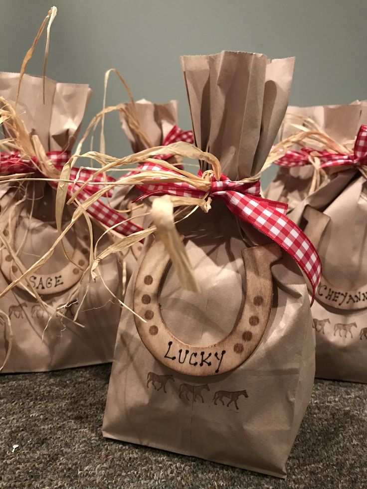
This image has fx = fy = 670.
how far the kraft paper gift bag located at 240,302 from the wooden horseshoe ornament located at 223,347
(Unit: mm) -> 28 millimetres
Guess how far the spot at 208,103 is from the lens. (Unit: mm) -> 407 millimetres
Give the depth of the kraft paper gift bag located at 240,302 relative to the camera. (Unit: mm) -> 399 millimetres
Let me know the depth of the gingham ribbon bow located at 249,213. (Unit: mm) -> 394 millimetres
